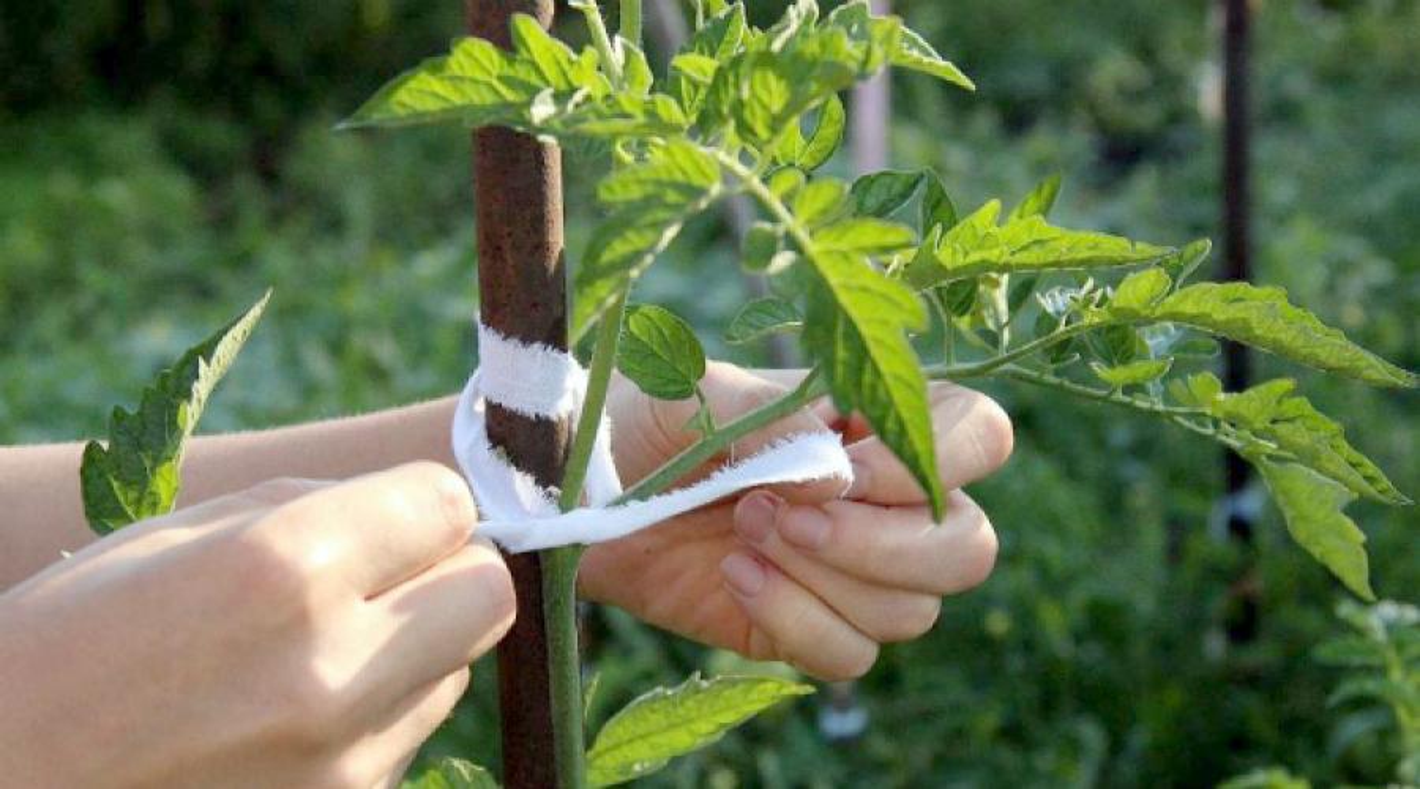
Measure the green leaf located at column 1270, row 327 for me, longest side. 9.8 centimetres.
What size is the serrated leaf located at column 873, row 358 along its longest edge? 7.8 centimetres.
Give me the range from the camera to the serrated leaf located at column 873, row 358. 84.7 centimetres.
